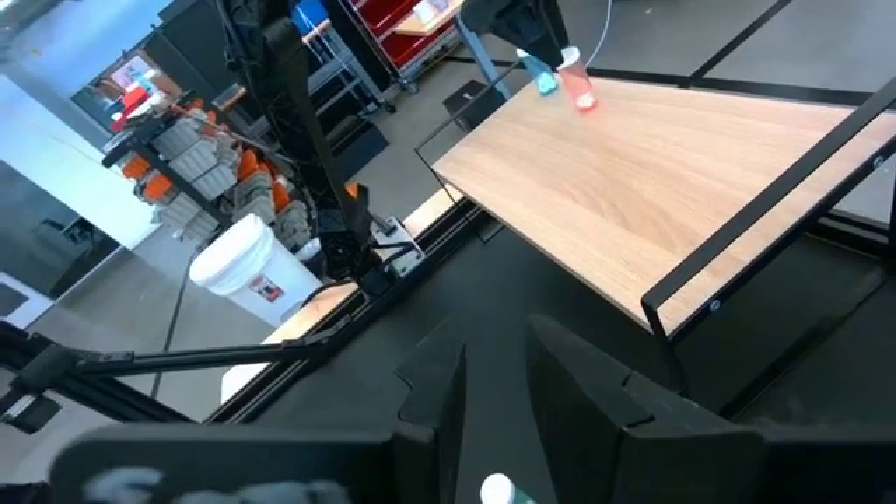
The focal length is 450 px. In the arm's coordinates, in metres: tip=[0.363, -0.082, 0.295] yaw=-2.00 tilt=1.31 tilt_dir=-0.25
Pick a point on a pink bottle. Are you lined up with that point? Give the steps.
Pink bottle: at (574, 74)
Where the gripper would land, going straight down: below the image
Offset right in the image ≈ 0.063 m
Offset up in the image ≈ 0.389 m
Image right, in the arm's axes = (cos(yaw), sin(yaw)) = (cos(-2.00), sin(-2.00)) = (-0.416, -0.909)
Image up, in the arm's axes = (-sin(yaw), cos(yaw)) = (0.909, -0.416)
Move = offset right × image right + offset up × image up = 0.063 × (-0.416, -0.909) + 0.389 × (0.909, -0.416) = (0.327, -0.219) m
Target = tip + move = (0.363, -0.082) + (0.327, -0.219) = (0.690, -0.301) m
Distance to move = √(0.327² + (-0.219)²) = 0.394 m
Lined up (within 0.02 m)? 0.394 ≥ 0.02, so no
